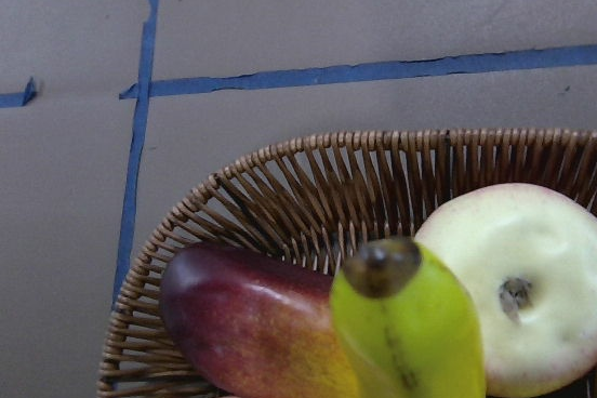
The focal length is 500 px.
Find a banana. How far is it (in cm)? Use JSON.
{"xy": [405, 318], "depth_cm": 11.3}
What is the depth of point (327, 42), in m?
0.280
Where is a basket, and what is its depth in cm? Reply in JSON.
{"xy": [301, 199], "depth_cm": 24.3}
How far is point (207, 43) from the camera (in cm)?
30.1
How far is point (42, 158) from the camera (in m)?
0.323
